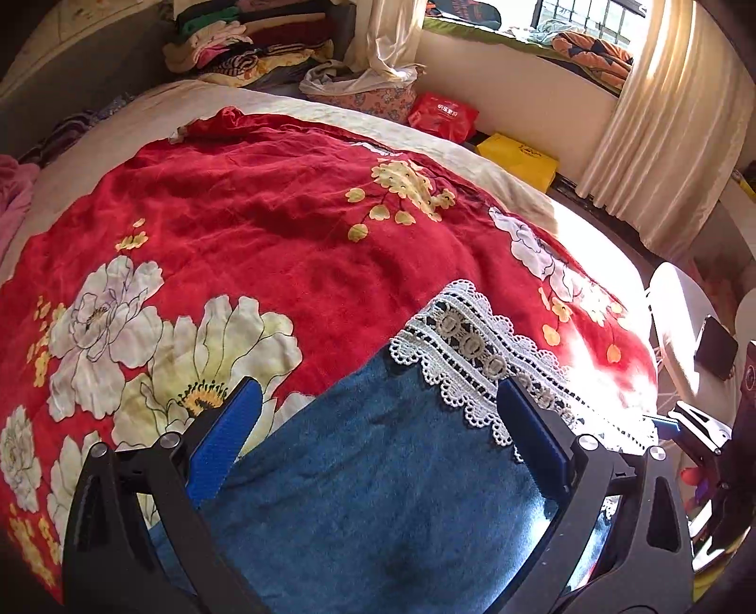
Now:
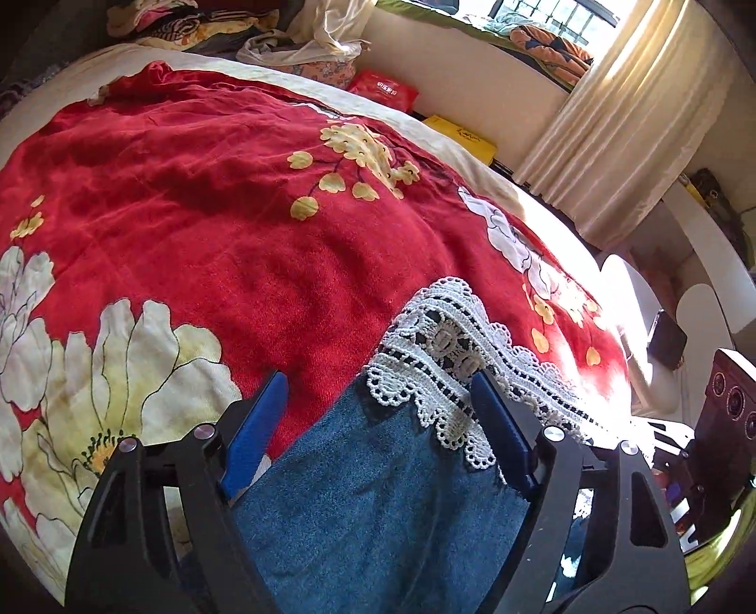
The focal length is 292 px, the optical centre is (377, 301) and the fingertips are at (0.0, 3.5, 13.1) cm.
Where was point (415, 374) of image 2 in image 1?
[424, 345]
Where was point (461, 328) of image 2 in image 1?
[463, 315]
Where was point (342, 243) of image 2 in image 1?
[385, 258]
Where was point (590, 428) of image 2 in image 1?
[581, 408]
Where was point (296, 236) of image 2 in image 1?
[351, 253]
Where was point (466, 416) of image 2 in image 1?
[467, 382]
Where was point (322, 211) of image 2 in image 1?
[370, 234]
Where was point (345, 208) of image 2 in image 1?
[388, 231]
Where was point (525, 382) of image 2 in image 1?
[522, 363]
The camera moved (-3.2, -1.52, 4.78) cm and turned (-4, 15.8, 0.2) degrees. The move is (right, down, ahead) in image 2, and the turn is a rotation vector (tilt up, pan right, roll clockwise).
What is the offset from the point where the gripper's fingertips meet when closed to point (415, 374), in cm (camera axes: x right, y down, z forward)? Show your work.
Same point in image 1: (424, 345)
Lens distortion: small
Corrected for the turn = (424, 345) rotated by (4, -15.8, -0.2) degrees = (343, 324)
Parallax in x = 343 − 415 = -72 px
Pixels from centre = 343 − 377 = -34 px
Depth = (focal length × move right − pixels from centre × move ahead) ÷ parallax = (292 × (-3.2) − (-34) × 4.78) ÷ (-72) = (-934.4 − (-162.52)) ÷ (-72) = -771.88 ÷ (-72) = 10.7 cm
Right of the camera = (x − centre x) × depth ÷ focal length = (415 − 377) × 10.7 ÷ 292 = 1.4 cm
Down from the camera = (y − centre y) × depth ÷ focal length = (374 − 301) × 10.7 ÷ 292 = 2.7 cm
Offset = (right, down, depth) − fingertips = (1.4, 2.7, 10.7) − (0.0, 3.5, 13.1) = (1.4, -0.8, -2.4) cm
Is that point where the fingertips would close? maybe
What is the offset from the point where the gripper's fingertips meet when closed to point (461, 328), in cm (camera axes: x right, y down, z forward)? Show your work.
Same point in image 1: (463, 315)
Lens distortion: small
Corrected for the turn = (463, 315) rotated by (4, -15.8, -0.2) degrees = (380, 294)
Parallax in x = 380 − 461 = -81 px
Pixels from centre = 380 − 377 = 3 px
Depth = (focal length × move right − pixels from centre × move ahead) ÷ parallax = (292 × (-3.2) − 3 × 4.78) ÷ (-81) = (-934.4 − 14.34) ÷ (-81) = -948.74 ÷ (-81) = 11.7 cm
Right of the camera = (x − centre x) × depth ÷ focal length = (461 − 377) × 11.7 ÷ 292 = 3.4 cm
Down from the camera = (y − centre y) × depth ÷ focal length = (328 − 301) × 11.7 ÷ 292 = 1.1 cm
Offset = (right, down, depth) − fingertips = (3.4, 1.1, 11.7) − (0.0, 3.5, 13.1) = (3.4, -2.4, -1.4) cm
Is that point where the fingertips would close? no
